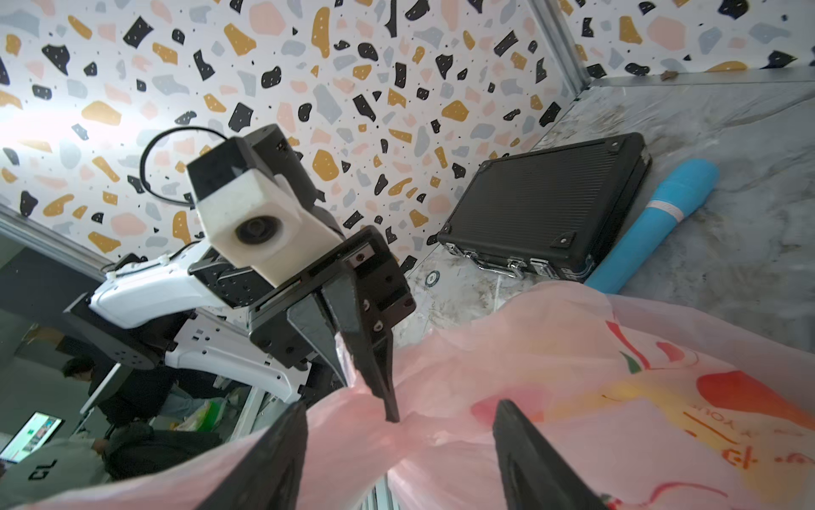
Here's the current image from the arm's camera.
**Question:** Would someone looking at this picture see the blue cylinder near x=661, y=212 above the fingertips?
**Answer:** Yes.

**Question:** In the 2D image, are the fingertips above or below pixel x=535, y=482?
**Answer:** In the 2D image, the fingertips are above pixel x=535, y=482.

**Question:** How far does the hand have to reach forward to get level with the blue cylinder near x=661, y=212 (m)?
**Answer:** 0.253 meters in the pointing direction.

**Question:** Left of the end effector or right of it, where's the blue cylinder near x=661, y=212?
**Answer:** Looks like right.

